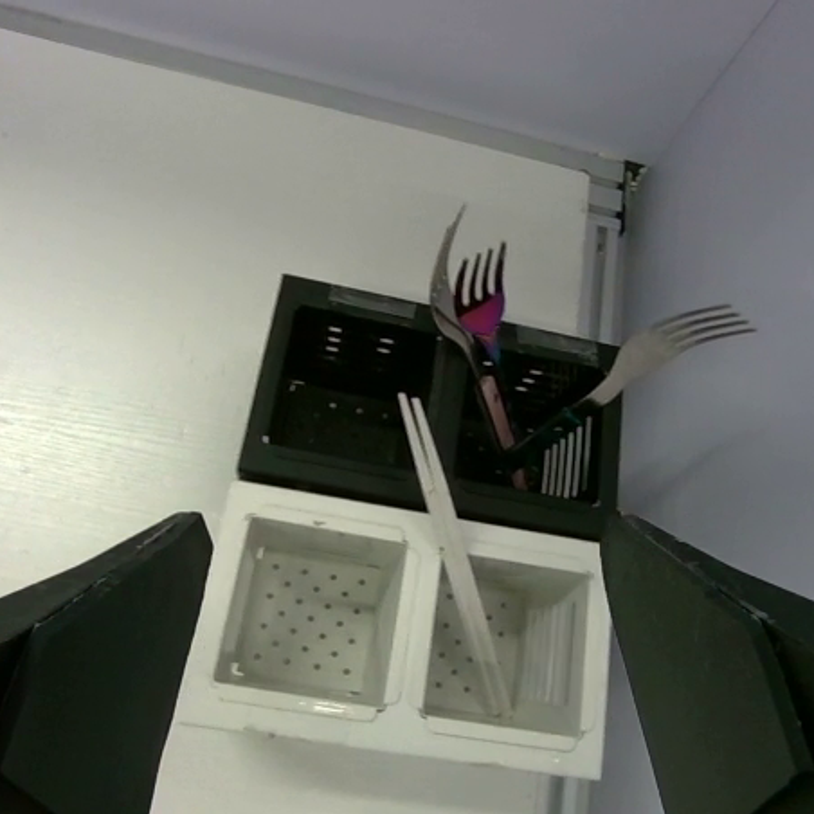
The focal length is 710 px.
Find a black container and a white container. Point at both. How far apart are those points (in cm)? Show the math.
Black container: at (344, 346), depth ≈ 39.6 cm
White container: at (325, 674), depth ≈ 40.7 cm
Difference in the image plane ≈ 18.7 cm
Depth difference = 40.7 - 39.6 = 1.1 cm
Straight-line distance = sqrt(difference in the image plane^2 + depth difference^2) = sqrt(18.7^2 + 1.1^2) = 18.7 cm
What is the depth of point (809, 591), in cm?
32.9
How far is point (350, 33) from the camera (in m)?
0.527
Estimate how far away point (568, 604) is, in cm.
36.2
